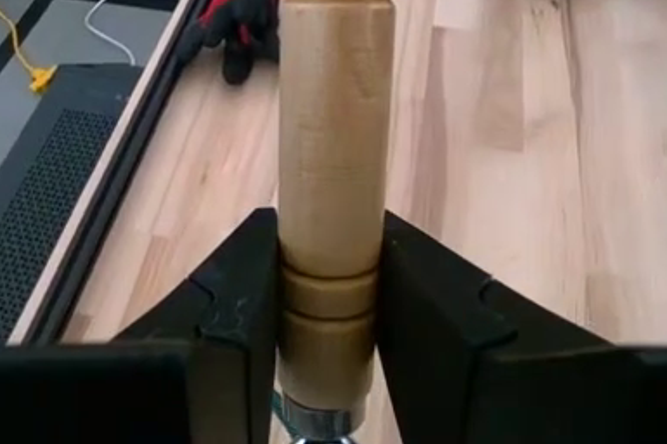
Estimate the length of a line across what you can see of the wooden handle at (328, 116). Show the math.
Physical size ≈ 1.6 cm
Endpoints: (281, 116), (388, 118)
Size in the image = √((388 - 281)² + (118 - 116)²) = 107 px
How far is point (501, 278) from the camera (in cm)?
43.6
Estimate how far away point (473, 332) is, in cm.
6.1
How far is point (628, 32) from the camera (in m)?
0.579
